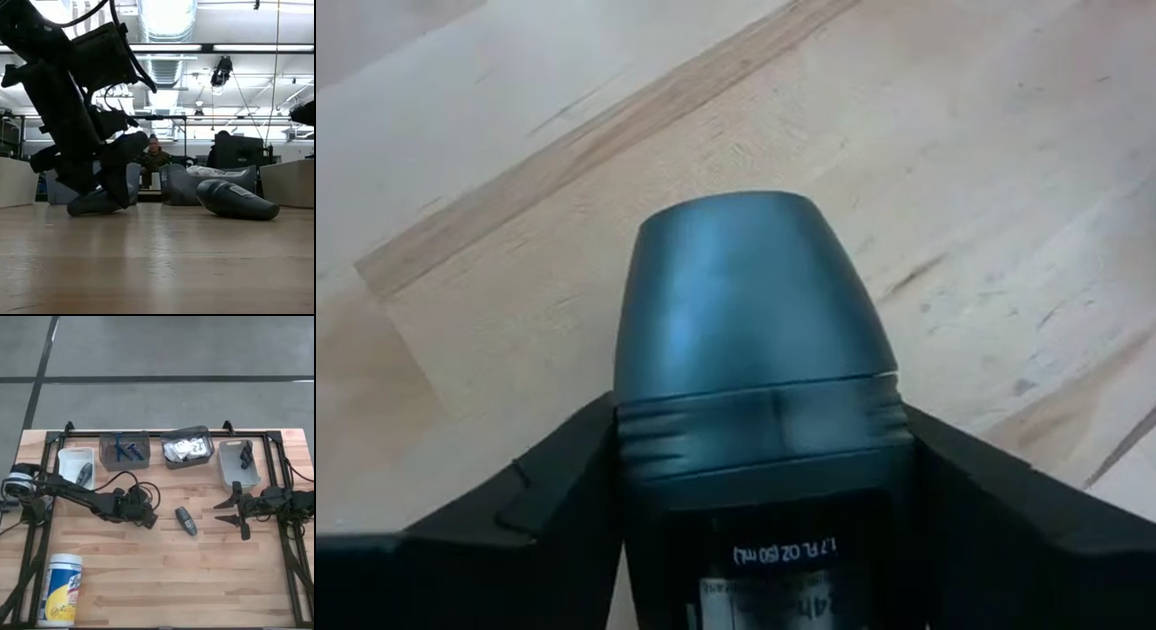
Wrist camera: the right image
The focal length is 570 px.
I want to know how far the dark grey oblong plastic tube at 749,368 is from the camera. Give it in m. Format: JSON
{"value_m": 0.078}
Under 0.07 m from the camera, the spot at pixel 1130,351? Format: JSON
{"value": false}
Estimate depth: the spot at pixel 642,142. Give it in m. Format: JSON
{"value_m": 0.128}
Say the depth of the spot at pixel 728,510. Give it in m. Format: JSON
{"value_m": 0.074}
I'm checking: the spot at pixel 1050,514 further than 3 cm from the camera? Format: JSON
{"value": true}
